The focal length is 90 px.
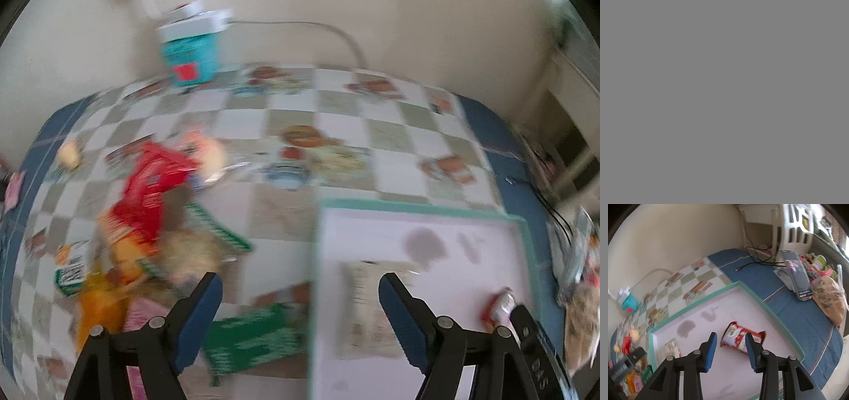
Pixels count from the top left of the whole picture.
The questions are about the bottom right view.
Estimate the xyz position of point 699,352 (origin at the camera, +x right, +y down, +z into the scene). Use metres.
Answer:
(-0.027, 0.038, 0.073)

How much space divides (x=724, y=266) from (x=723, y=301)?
0.175 meters

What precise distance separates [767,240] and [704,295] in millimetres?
647

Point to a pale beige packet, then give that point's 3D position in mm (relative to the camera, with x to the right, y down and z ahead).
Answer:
(670, 349), at (-132, 85, 159)

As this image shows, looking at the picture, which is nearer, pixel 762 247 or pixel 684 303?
pixel 684 303

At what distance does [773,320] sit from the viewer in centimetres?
17.4

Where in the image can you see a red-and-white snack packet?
(739, 339)

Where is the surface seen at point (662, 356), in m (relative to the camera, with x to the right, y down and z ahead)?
(-0.155, 0.106, 0.150)

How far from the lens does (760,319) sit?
19.5 centimetres

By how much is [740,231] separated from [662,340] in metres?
0.629

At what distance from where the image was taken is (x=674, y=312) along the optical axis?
24.2 centimetres

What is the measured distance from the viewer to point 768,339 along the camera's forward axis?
0.169 m

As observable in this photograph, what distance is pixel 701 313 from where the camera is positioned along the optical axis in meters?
0.225

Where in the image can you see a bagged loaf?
(829, 300)

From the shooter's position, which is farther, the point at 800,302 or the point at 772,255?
the point at 772,255

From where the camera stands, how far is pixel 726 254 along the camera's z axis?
40.8cm

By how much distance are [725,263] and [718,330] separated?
277 millimetres

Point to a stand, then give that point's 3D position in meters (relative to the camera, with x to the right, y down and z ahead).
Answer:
[784, 277], at (0.183, -0.110, 0.259)

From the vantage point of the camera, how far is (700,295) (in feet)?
0.861

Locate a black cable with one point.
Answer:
(759, 262)

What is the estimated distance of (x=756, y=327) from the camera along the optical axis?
18.6 centimetres
